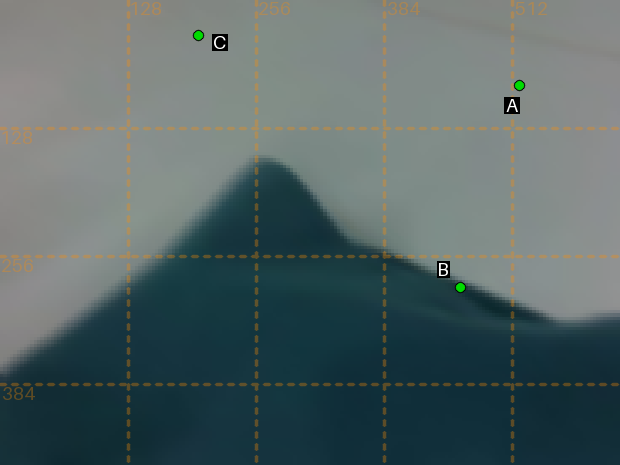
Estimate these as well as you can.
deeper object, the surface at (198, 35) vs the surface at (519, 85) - the surface at (198, 35)
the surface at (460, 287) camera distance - 28.5 cm
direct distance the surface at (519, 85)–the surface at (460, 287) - 14.3 cm
